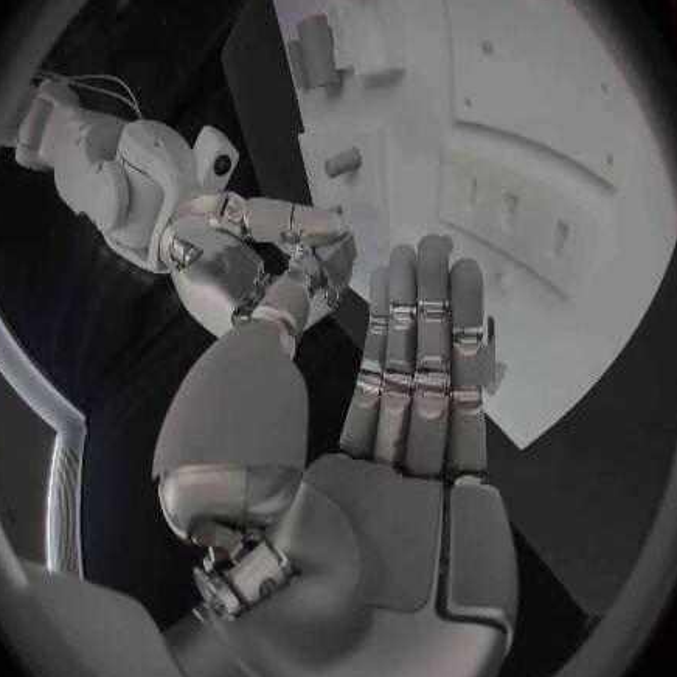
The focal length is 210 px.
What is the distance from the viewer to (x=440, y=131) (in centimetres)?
11.3

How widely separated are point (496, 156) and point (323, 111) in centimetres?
18.5

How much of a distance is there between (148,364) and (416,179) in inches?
65.07

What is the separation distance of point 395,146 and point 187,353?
1.331 m

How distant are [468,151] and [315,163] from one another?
0.614 feet

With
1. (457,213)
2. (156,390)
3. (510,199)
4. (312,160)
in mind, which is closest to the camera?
(510,199)

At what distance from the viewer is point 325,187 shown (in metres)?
0.246

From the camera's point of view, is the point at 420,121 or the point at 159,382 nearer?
the point at 420,121

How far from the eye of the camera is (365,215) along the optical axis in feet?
0.724

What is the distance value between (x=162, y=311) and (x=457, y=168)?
174.3 cm

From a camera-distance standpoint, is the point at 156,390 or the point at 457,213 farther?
the point at 156,390

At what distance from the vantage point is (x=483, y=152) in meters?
0.098

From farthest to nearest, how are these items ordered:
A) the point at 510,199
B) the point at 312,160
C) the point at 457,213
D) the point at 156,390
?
the point at 156,390 → the point at 312,160 → the point at 457,213 → the point at 510,199

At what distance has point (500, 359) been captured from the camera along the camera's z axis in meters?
0.168

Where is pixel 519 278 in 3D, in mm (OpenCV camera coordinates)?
(133, -34, 120)

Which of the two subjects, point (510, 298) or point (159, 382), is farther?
point (159, 382)

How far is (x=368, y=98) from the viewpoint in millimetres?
138

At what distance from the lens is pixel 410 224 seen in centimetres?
18.6

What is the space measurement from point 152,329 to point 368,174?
1.717 metres

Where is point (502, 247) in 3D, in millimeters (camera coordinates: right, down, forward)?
(113, -50, 116)

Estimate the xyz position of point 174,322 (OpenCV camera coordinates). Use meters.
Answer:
(-1.216, -0.095, 1.291)

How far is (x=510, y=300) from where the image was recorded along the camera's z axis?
136 millimetres

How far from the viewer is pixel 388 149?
6.16 inches
